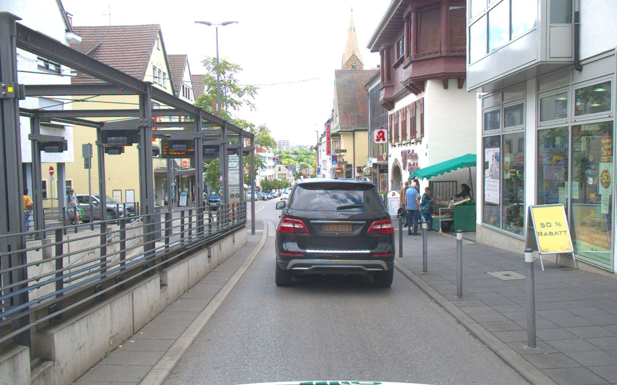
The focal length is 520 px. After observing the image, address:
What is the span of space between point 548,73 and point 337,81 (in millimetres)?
49792

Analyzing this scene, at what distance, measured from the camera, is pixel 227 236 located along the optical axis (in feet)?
38.5

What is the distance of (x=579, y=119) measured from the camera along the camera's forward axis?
928cm

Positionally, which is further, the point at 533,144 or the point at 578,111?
the point at 533,144

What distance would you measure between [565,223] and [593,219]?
0.54 meters

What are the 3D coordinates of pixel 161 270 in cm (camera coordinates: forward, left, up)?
(672, 197, -100)

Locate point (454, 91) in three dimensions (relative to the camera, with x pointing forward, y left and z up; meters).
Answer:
(20.31, -5.53, 3.65)

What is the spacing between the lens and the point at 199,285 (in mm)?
8424

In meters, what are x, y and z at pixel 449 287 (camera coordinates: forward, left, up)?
(8.22, -2.16, -1.49)

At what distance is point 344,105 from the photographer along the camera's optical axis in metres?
57.7

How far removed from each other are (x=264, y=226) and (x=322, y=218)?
592 inches

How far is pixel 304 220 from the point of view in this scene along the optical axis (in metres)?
7.74

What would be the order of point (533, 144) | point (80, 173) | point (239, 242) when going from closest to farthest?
point (533, 144), point (239, 242), point (80, 173)

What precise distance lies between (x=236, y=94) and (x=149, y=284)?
59.8 feet

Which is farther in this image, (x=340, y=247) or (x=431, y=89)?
(x=431, y=89)

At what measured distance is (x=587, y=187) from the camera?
29.9 feet

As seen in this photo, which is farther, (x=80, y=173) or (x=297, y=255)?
(x=80, y=173)

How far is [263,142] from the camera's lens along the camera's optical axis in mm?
21283

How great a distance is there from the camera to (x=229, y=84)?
79.6ft

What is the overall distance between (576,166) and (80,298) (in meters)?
8.80

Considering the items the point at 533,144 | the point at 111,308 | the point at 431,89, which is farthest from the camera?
the point at 431,89

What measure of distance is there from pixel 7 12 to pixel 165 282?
4050 millimetres

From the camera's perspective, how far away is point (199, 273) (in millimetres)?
8566
